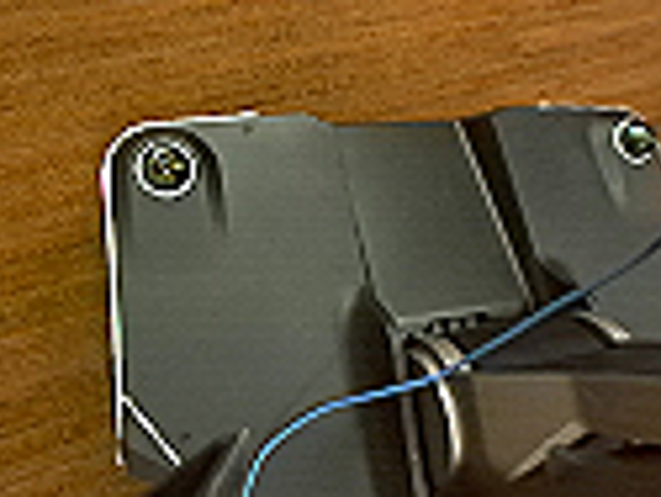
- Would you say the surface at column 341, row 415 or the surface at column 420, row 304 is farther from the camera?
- the surface at column 420, row 304
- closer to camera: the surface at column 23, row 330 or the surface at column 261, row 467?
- the surface at column 261, row 467
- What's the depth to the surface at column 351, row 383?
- 0.418 meters
